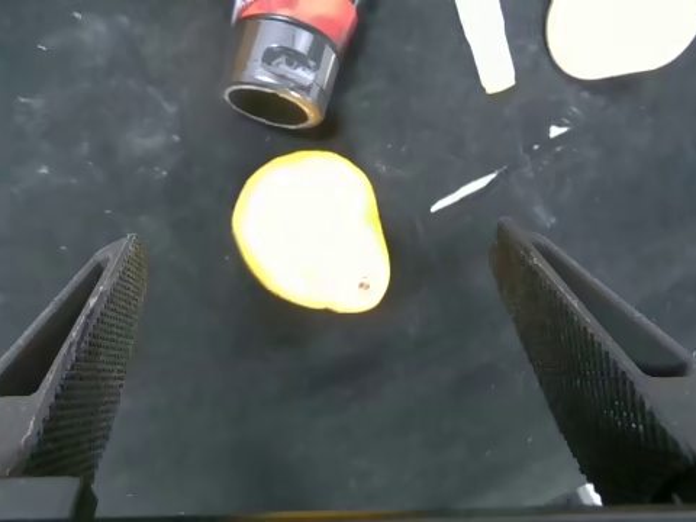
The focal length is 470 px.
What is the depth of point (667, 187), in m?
0.279
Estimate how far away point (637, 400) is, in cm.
7.2
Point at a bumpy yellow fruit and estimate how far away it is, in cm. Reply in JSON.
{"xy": [306, 225], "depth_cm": 18.6}
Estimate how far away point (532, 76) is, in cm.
24.9
